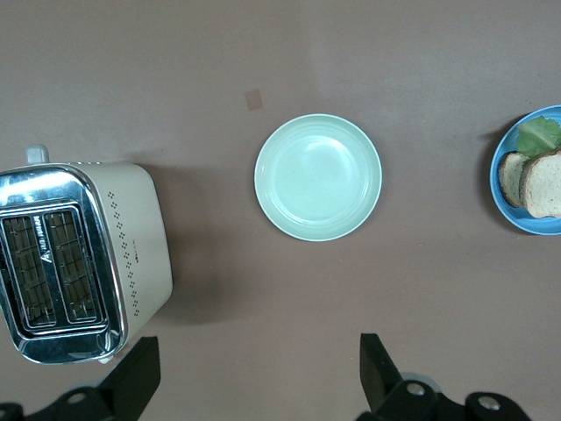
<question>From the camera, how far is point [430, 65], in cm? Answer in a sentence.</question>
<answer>The depth is 51.9 centimetres.</answer>
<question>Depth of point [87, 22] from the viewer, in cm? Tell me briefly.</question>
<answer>53.1 centimetres from the camera.</answer>
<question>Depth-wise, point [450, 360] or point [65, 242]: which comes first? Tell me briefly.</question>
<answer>Looks like point [65, 242].</answer>
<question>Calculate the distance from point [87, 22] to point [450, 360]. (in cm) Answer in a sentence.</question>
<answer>They're about 82.6 centimetres apart.</answer>
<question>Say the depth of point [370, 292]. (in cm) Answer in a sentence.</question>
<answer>It's 58.1 centimetres away.</answer>
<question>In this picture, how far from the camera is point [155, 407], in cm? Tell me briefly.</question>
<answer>63.6 centimetres from the camera.</answer>
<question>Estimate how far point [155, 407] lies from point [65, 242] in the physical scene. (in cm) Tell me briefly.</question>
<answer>About 39.9 centimetres, straight-line.</answer>
